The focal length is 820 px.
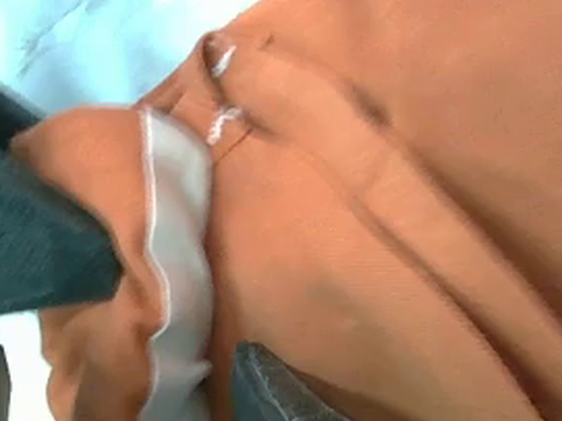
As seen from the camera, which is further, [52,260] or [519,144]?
[52,260]

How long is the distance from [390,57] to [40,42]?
11.6cm

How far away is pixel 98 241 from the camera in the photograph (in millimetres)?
144

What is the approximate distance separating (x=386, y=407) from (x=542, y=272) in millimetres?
31

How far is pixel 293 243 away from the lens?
0.456ft

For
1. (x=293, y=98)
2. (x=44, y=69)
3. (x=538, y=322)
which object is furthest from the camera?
(x=44, y=69)

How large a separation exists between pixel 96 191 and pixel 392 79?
0.06 metres

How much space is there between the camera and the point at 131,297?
5.75 inches

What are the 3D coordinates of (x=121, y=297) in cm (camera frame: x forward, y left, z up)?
(14.7, 2.9, -1.6)

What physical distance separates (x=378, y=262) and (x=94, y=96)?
0.310ft

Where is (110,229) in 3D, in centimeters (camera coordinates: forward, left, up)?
(14.6, 3.1, -0.3)

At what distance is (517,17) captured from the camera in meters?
0.12

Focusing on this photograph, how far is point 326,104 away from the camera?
135mm

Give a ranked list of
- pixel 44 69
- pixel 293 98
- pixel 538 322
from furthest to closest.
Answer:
pixel 44 69 > pixel 293 98 > pixel 538 322

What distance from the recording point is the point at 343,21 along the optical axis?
0.441ft

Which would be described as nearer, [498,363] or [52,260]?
[498,363]

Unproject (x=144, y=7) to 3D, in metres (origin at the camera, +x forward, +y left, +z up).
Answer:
(0.177, 0.030, 0.044)

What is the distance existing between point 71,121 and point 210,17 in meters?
0.03

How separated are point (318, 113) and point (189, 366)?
0.172 feet

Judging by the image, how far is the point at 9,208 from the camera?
141mm

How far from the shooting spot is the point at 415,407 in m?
0.12

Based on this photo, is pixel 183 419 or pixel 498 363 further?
pixel 183 419

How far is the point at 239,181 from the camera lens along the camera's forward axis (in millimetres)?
149
